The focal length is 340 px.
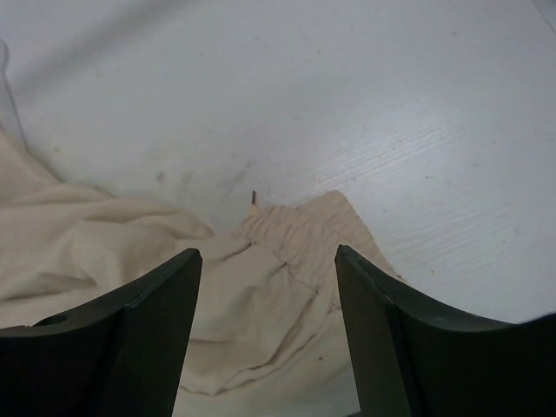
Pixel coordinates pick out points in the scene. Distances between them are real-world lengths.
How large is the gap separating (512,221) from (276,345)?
0.210m

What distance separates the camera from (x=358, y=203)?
301 mm

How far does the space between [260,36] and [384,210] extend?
213 millimetres

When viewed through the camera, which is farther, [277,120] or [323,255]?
[277,120]

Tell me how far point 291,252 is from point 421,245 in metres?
0.120

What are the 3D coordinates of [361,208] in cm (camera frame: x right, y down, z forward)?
(7.2, -0.3, 30.0)

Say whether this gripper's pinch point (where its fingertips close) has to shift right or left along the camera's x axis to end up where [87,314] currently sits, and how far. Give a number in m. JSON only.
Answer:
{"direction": "left", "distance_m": 0.039}

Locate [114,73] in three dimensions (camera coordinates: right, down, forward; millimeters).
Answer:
(-185, -154, 380)

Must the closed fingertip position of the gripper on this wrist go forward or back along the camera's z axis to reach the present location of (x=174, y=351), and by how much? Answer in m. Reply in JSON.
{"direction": "back", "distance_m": 0.038}

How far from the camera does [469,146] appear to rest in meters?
0.287

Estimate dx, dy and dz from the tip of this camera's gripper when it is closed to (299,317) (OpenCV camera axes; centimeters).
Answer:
(1.9, 5.6, 9.3)

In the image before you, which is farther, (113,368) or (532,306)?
(532,306)

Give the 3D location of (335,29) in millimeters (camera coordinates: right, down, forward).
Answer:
(54, -174, 327)

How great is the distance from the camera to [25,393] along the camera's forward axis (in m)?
0.053

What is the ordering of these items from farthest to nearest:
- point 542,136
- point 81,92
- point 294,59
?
point 81,92, point 294,59, point 542,136

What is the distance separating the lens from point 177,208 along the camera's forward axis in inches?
13.05

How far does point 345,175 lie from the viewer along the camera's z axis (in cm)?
30.7

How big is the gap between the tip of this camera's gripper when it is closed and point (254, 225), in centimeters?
11.0

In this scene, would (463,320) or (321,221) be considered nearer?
(463,320)

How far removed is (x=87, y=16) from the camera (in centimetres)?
40.0

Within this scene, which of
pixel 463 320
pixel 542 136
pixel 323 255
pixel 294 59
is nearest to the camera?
pixel 463 320

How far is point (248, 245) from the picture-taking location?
249mm

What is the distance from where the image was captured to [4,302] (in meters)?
0.307

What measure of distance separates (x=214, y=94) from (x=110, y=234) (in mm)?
173

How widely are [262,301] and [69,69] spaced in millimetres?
365

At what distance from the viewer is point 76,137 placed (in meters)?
0.381

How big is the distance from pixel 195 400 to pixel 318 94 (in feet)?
0.921
